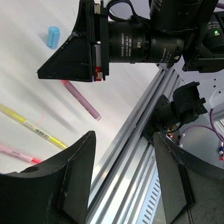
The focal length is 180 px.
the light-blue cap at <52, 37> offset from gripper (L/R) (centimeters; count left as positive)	+15.9
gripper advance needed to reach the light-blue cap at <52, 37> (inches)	11.2
